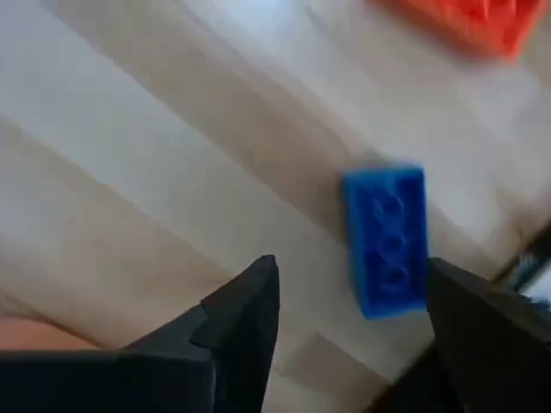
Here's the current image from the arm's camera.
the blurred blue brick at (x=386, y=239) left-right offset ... right 1.8 cm
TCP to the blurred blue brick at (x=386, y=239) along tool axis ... 5.3 cm
